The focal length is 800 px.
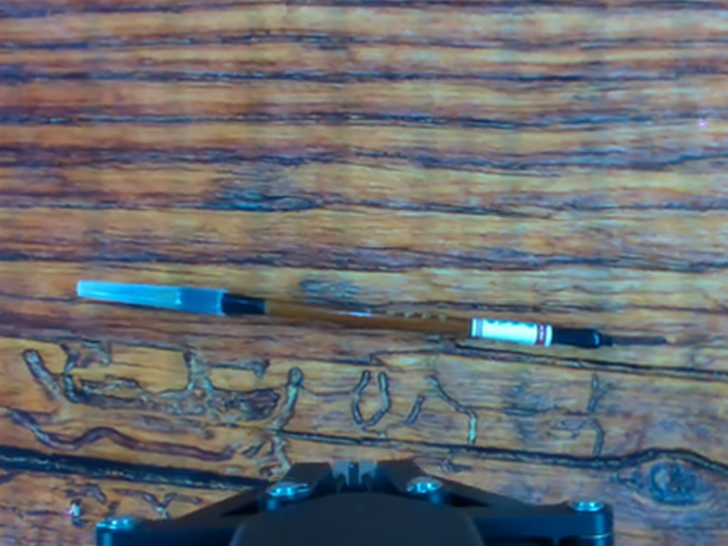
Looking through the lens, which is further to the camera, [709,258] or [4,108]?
[4,108]

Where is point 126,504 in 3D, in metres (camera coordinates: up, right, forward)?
(-0.111, -0.114, 0.382)

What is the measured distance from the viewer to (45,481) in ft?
1.264

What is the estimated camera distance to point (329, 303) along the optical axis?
0.380 m

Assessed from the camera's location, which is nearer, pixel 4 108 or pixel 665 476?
pixel 665 476

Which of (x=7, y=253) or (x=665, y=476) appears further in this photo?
(x=7, y=253)

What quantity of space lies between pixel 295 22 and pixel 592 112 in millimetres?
148

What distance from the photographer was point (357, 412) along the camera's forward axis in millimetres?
377

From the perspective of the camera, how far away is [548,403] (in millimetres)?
371

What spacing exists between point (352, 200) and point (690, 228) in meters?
0.157

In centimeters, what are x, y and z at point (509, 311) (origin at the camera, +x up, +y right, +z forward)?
(-1.8, 6.8, 37.4)

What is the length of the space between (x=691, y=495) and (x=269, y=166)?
0.248m

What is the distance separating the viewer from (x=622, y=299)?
0.371 meters

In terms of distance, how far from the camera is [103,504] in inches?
15.08

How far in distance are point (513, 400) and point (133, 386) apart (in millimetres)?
181

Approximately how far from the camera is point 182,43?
0.390 metres

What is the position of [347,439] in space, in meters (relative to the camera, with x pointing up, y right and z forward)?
(-0.078, -0.008, 0.377)

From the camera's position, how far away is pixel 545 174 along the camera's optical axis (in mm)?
376

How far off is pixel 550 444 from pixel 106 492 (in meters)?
0.211

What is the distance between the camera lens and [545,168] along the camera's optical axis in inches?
14.80
